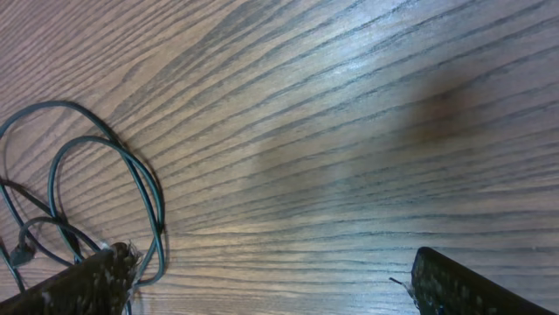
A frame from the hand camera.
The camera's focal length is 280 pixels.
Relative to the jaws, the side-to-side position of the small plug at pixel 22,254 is 10.9 inches to the left.
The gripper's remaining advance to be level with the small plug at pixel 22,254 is 6.3 inches.
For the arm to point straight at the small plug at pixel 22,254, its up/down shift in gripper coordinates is 6.0 inches down.
